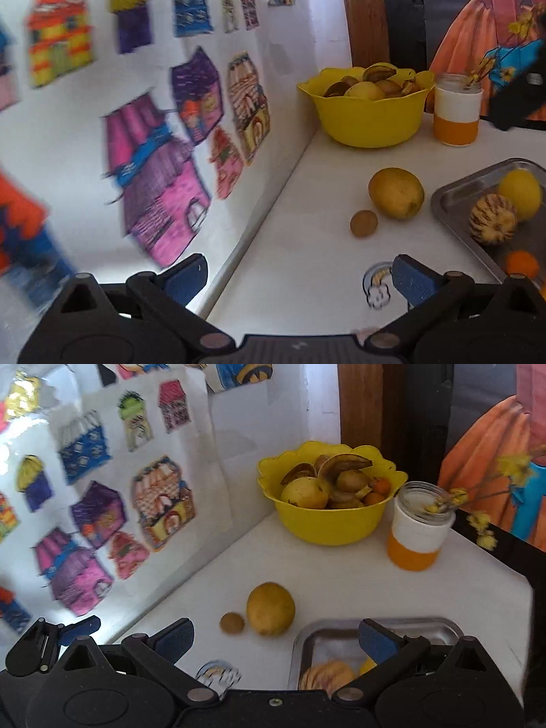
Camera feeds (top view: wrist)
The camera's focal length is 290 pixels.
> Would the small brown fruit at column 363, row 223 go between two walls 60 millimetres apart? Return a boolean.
true
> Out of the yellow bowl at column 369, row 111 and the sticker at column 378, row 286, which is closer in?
the sticker
